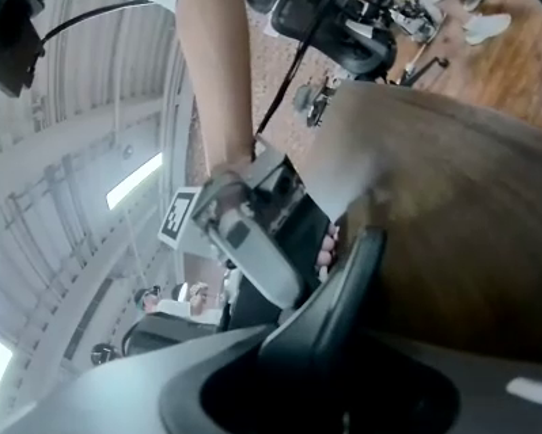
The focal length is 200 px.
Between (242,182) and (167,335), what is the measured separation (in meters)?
0.76

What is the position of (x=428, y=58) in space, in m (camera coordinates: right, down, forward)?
(1.054, -1.166, 0.998)

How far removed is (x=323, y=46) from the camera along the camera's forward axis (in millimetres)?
916

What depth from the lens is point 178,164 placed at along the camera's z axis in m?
3.83

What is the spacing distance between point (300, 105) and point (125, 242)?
3322mm

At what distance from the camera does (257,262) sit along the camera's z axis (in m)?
0.13

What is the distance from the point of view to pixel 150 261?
13.647 feet

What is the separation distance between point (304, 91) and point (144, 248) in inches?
156.54

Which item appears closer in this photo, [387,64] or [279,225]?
[279,225]

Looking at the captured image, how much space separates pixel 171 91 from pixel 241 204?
356.6cm

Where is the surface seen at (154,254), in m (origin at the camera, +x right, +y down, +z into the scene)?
(-2.590, 0.784, 4.289)

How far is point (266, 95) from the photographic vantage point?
9.821ft

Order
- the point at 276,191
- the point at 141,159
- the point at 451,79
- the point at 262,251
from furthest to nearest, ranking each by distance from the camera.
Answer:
the point at 141,159
the point at 451,79
the point at 276,191
the point at 262,251

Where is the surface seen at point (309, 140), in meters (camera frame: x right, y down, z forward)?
(0.607, -1.288, 3.281)

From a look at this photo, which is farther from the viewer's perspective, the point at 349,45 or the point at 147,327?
the point at 349,45

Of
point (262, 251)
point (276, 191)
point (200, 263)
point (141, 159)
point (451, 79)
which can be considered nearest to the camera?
point (262, 251)

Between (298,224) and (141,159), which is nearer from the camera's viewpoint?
(298,224)

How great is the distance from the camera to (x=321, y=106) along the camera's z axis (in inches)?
99.42

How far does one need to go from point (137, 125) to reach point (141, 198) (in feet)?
4.36

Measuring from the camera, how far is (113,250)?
2739 millimetres

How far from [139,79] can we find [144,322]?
3.18 meters

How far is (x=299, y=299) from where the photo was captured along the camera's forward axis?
0.368ft

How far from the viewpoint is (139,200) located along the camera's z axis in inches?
137.37
